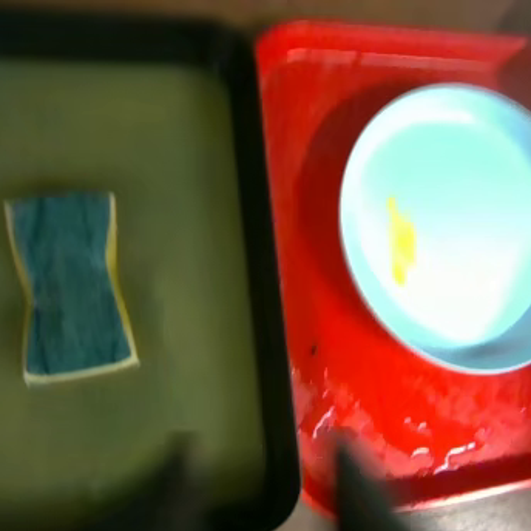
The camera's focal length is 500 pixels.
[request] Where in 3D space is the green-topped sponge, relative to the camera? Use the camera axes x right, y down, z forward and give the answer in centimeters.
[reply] -10.0, -2.6, 25.0
